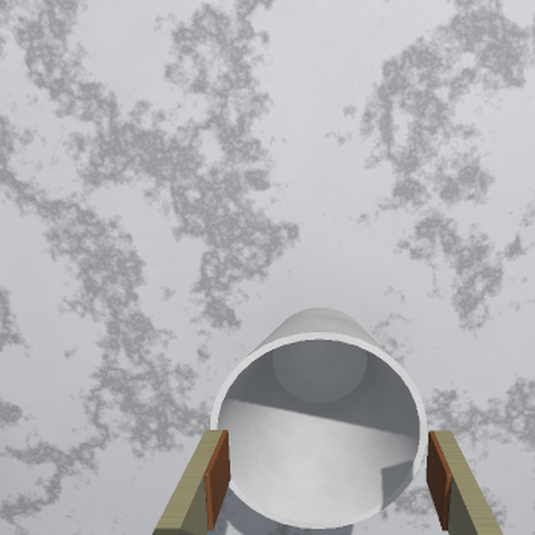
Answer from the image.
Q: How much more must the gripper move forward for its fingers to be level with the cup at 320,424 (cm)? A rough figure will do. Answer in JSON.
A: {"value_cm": 10}
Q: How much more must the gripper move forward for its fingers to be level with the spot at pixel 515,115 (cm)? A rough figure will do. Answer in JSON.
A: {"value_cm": 13}
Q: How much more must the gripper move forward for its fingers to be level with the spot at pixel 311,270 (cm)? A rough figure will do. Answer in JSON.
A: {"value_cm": 13}
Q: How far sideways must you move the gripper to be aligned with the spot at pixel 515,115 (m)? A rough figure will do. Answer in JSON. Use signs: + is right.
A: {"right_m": 0.10}
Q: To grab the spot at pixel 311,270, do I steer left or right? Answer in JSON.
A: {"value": "left"}
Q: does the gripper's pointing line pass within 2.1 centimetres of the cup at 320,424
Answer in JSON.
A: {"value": false}
